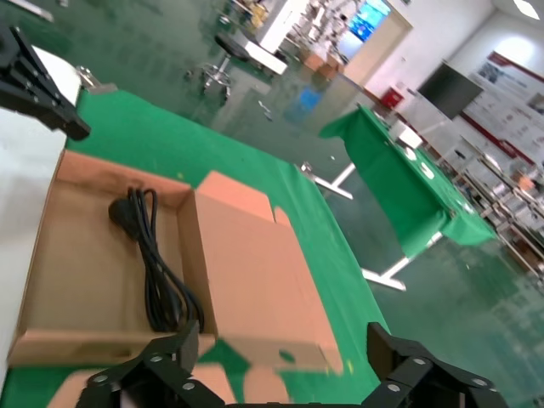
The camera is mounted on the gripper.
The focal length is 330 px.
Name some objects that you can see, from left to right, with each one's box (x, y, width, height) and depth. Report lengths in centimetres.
green covered table: [1, 92, 386, 316]; 61.7 cm
cardboard box: [8, 151, 334, 220]; 35.4 cm
black power cable: [109, 188, 95, 144]; 37.4 cm
office chair: [185, 33, 65, 70]; 337.6 cm
cardboard box: [303, 54, 22, 17]; 612.6 cm
cardboard box: [318, 54, 26, 26]; 642.3 cm
green covered table: [320, 107, 176, 183]; 183.2 cm
blue monitor screen: [349, 0, 41, 42]; 614.0 cm
red box: [381, 88, 23, 21]; 679.0 cm
black television: [418, 63, 65, 56]; 578.7 cm
wall poster: [462, 53, 82, 111]; 537.0 cm

